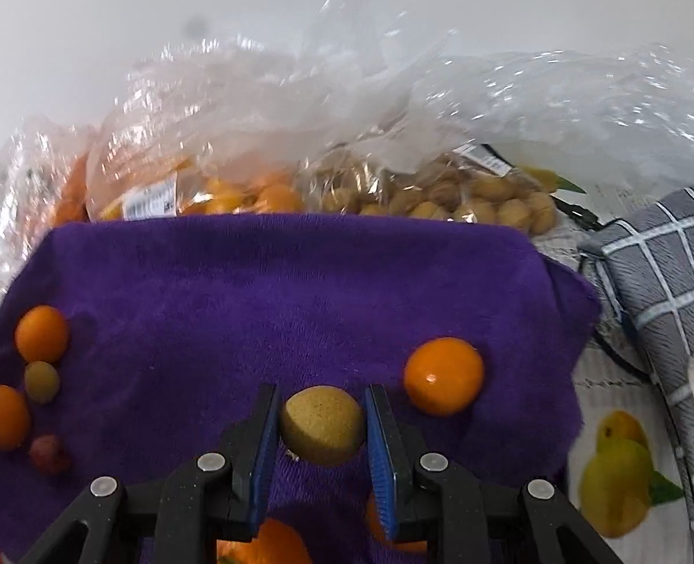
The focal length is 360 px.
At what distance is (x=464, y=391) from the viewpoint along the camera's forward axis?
0.419ft

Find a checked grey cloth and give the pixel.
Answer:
(664, 281)

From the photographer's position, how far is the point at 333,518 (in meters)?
0.116

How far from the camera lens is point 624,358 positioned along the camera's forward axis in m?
0.153

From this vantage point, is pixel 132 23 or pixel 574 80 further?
pixel 132 23

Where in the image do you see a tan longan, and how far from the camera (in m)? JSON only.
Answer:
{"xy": [322, 426], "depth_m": 0.100}

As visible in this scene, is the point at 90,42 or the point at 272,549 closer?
the point at 272,549

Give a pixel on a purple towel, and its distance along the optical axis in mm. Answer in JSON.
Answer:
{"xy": [292, 293], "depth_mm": 188}

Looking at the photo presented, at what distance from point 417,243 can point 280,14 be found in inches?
7.44

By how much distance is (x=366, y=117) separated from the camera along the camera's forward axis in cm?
19.6

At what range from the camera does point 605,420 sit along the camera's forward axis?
133 mm

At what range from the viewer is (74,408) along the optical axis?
14.7cm

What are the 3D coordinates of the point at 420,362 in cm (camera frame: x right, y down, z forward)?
(2.9, 3.1, 13.4)

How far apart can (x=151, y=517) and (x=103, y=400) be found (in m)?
0.128

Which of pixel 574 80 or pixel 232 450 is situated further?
pixel 574 80

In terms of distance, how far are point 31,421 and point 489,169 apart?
312 millimetres

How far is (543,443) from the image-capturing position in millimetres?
105

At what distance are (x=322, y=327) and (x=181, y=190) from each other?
0.138 meters

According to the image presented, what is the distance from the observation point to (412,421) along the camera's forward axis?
14.0 centimetres

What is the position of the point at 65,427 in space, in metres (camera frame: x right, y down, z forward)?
(-0.154, 0.078, 0.139)
